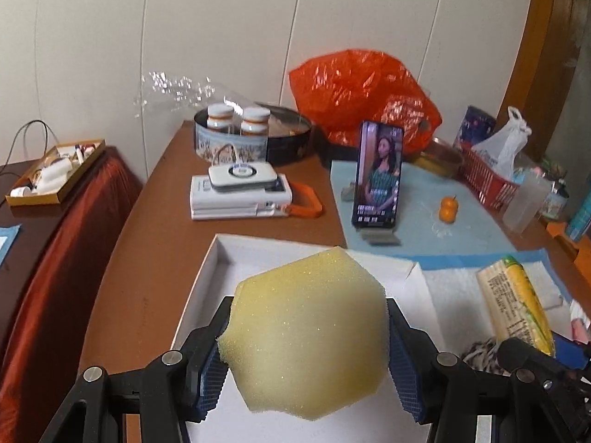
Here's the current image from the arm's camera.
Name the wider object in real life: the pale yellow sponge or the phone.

The phone

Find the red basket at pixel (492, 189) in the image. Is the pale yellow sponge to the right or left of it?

Left

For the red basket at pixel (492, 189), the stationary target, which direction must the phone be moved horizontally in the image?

Right

